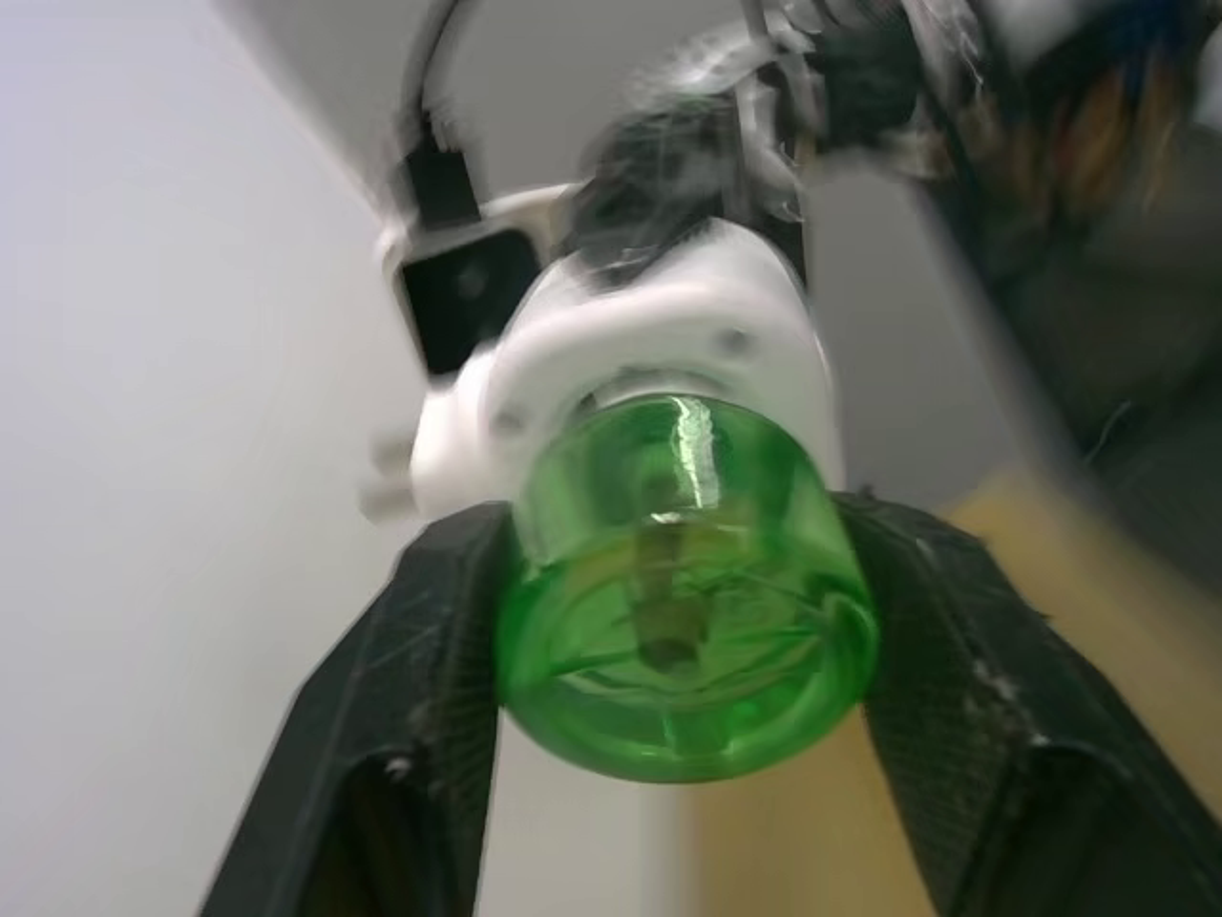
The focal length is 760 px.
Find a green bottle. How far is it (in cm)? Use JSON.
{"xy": [690, 631], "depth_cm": 8.1}
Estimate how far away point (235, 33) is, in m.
0.61
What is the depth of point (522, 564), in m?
0.08
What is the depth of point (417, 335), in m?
0.20
